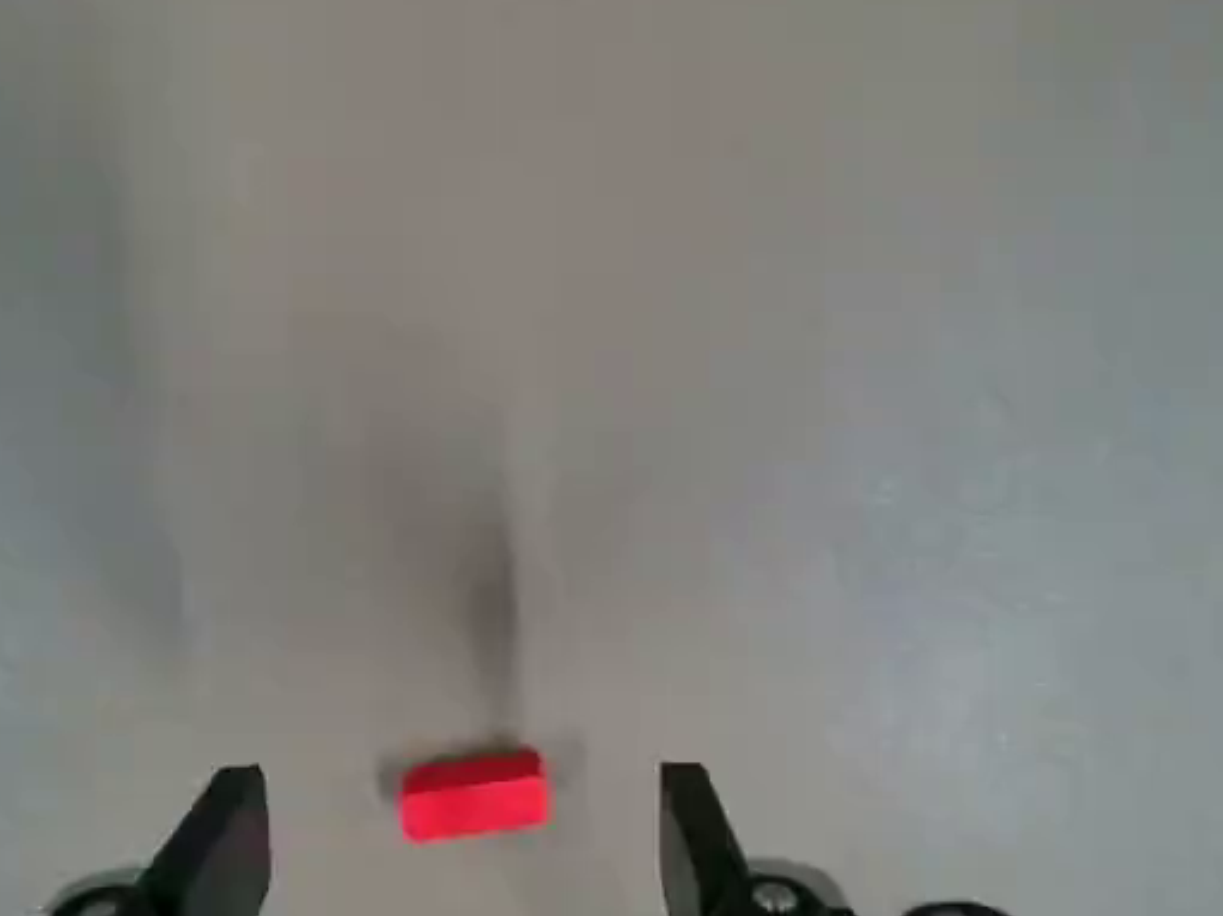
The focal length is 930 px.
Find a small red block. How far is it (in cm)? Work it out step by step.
Location: (495, 790)
Endpoints: (401, 804), (547, 786)
Apparent span = √((547 − 401)² + (804 − 786)²) = 147 px
Physical span ≈ 3.1 cm
Distance from the camera = focal length × physical span ÷ apparent span = 930 × 3.1 ÷ 147 = 19.6 cm
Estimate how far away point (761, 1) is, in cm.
17.8
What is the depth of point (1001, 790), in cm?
20.2
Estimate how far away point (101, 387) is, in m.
0.194
